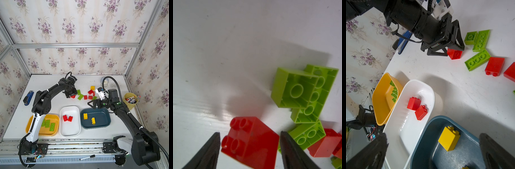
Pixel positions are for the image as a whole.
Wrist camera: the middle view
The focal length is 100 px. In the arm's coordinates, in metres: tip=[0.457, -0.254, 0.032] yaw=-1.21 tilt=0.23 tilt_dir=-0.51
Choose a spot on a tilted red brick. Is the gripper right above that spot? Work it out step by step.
Tilted red brick: pixel (253, 145)
Where the gripper would land: (250, 138)
Error right in the image ≈ 0.000 m
Error up in the image ≈ 0.008 m (as if seen from straight overhead; perspective puts the point's pixel below the landing spot)
Image right, in the arm's axes = (cos(yaw), sin(yaw)) = (cos(-1.21), sin(-1.21)) = (0.353, -0.936)
Image up, in the arm's axes = (-sin(yaw), cos(yaw)) = (0.936, 0.353)
Move = error right * image right + error up * image up = 0.000 * (0.353, -0.936) + 0.008 * (0.936, 0.353) = (0.007, 0.003) m
Target = tip + move = (0.457, -0.254) + (0.007, 0.003) = (0.464, -0.251) m
Distance to move = sqrt(0.007^2 + 0.003^2) = 0.008 m
Lined up (within 0.02 m)? 0.008 < 0.02, so yes
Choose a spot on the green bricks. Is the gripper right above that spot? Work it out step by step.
Green bricks: pixel (296, 90)
Where the gripper would land: (250, 138)
Error right in the image ≈ 0.044 m
Error up in the image ≈ 0.043 m
Image right, in the arm's axes = (cos(yaw), sin(yaw)) = (cos(-1.21), sin(-1.21)) = (0.353, -0.936)
Image up, in the arm's axes = (-sin(yaw), cos(yaw)) = (0.936, 0.353)
Move = error right * image right + error up * image up = 0.044 * (0.353, -0.936) + 0.043 * (0.936, 0.353) = (0.056, -0.026) m
Target = tip + move = (0.457, -0.254) + (0.056, -0.026) = (0.513, -0.280) m
Distance to move = sqrt(0.056^2 + (-0.026)^2) = 0.062 m
Lined up (within 0.02 m)? 0.062 >= 0.02, so no
